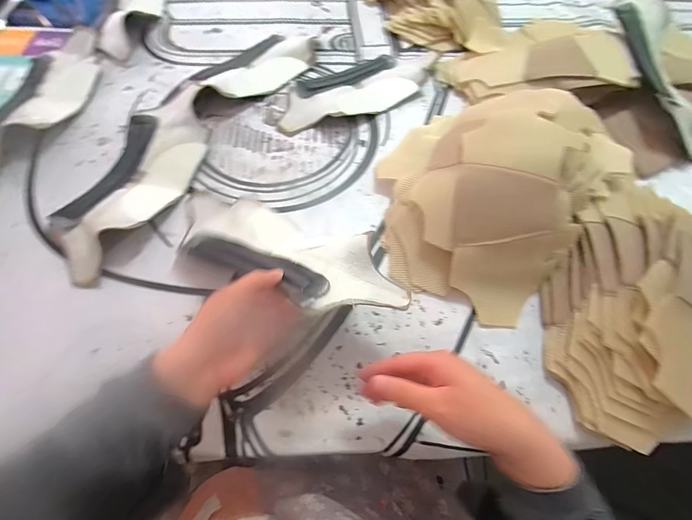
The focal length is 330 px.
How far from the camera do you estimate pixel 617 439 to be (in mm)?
361

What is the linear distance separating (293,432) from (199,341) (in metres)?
0.157

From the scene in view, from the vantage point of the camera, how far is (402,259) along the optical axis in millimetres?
466

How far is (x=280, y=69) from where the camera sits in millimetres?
642

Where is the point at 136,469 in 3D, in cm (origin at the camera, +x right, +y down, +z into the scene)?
(-15.8, 15.8, 25.2)

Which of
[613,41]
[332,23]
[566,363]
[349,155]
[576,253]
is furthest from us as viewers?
[332,23]

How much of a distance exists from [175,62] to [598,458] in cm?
178.0

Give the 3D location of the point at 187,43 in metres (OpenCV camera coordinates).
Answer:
(-0.331, -0.451, 0.695)

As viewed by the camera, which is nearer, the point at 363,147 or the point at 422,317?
the point at 422,317

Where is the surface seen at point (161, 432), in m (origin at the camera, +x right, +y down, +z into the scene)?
(-0.144, 0.136, 0.262)

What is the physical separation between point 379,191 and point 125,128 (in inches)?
17.74

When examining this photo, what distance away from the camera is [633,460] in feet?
3.566

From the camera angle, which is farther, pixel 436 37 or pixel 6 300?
pixel 436 37

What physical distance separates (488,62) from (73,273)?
771 mm

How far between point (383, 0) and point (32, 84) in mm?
751

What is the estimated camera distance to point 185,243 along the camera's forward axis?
0.445m

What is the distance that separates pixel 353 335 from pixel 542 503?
0.768 feet

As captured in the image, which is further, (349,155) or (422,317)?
(349,155)

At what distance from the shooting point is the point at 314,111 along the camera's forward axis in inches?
23.59

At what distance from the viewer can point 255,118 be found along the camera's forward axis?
591mm

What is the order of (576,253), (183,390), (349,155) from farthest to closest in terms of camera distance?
(349,155), (576,253), (183,390)

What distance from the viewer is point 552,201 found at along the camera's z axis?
413mm

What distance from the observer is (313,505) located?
0.354 meters
